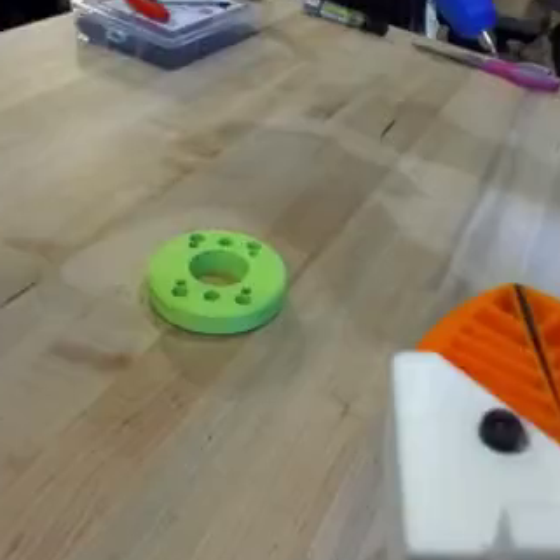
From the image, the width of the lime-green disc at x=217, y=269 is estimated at 0.083 m.
